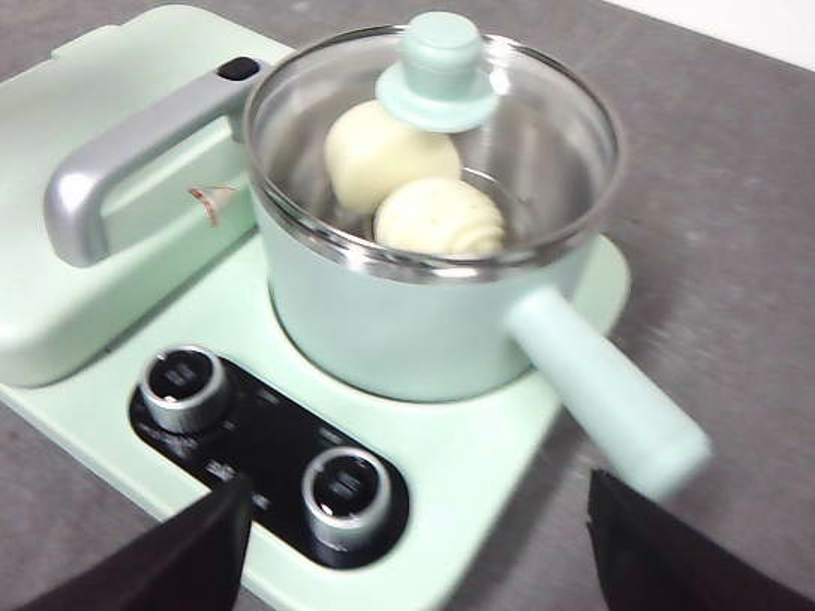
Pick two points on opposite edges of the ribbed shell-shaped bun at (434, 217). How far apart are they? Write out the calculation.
Physical size ≈ 5.6 cm
Opposite edges: (376, 217), (502, 217)
Size in the image = 502 - 376 = 126 px
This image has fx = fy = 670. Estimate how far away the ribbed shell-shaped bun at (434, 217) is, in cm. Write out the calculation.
Distance = focal length · physical size / size in the image = 670 · 5.6 / 126 = 29.8 cm
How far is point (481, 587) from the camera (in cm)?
30.9
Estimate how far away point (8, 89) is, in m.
0.37
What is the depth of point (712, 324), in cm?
41.6
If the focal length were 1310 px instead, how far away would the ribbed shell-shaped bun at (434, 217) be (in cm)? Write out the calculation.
Distance = focal length · physical size / size in the image = 1310 · 5.6 / 126 = 58.2 cm
